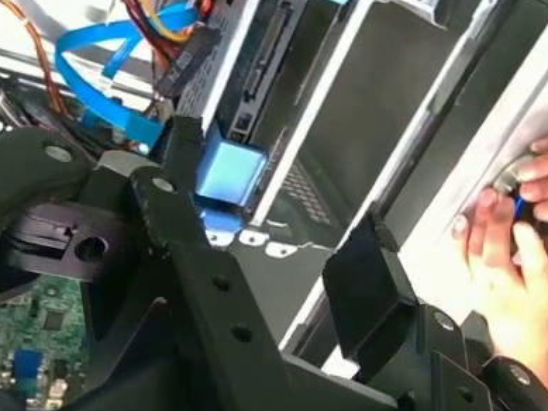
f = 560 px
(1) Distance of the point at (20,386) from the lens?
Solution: 16.7 inches.
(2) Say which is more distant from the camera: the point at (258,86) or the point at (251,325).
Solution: The point at (258,86).
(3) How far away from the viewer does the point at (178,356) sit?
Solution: 3.1 inches.
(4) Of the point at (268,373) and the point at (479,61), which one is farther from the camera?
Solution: The point at (479,61).
